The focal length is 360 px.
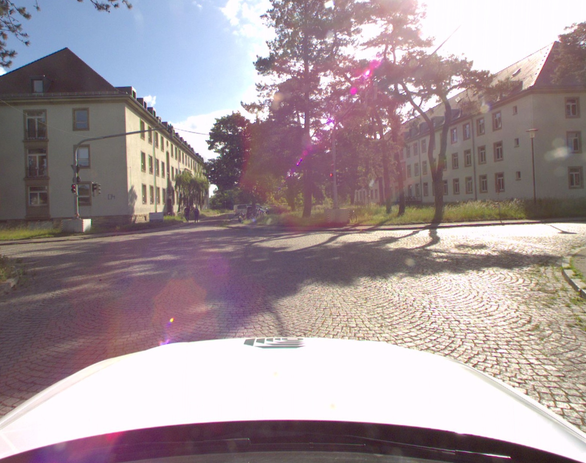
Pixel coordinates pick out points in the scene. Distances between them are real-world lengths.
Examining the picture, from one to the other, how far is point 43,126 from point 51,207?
9543mm

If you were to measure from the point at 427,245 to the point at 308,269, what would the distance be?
5.94m

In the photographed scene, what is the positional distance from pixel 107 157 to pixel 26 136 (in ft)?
25.4

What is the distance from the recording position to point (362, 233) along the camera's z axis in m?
17.6

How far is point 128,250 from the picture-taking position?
13.4m

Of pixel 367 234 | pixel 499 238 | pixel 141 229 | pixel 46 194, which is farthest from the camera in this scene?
pixel 46 194

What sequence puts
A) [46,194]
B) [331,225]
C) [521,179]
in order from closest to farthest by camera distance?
[331,225]
[46,194]
[521,179]

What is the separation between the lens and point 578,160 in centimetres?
3790

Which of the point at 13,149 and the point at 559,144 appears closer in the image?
the point at 13,149

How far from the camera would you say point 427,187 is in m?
60.8

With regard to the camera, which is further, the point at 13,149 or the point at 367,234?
the point at 13,149

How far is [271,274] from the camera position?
807 cm

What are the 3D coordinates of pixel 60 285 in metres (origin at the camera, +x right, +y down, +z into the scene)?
(-4.93, 1.13, 7.49)

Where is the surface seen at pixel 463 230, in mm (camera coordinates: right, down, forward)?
(7981, -100, 17941)

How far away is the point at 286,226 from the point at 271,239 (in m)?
9.00

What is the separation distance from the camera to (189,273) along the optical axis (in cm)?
827

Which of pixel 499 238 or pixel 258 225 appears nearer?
pixel 499 238

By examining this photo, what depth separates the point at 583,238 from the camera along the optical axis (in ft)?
44.6

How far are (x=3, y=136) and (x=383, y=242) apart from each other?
36.0m

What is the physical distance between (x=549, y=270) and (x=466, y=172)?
45.2 m

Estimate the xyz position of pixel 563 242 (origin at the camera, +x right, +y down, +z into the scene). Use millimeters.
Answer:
(8858, 298, 12737)

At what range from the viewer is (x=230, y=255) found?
11282 millimetres

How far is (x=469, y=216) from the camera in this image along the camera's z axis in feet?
77.3
